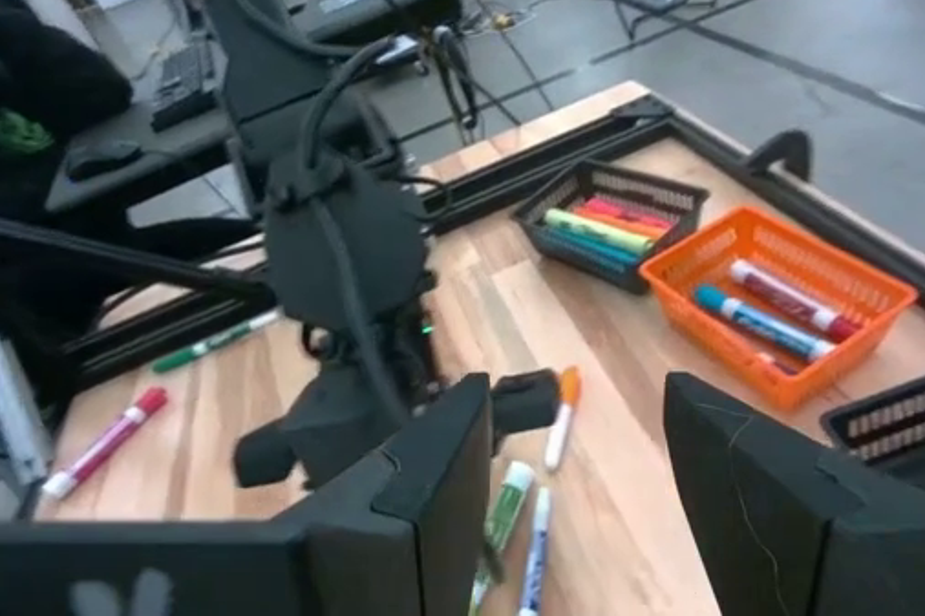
Is the orange basket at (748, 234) to the gripper's left or to its right?
right

How far forward is the orange basket, measured from the fingertips along where the gripper points?
378mm

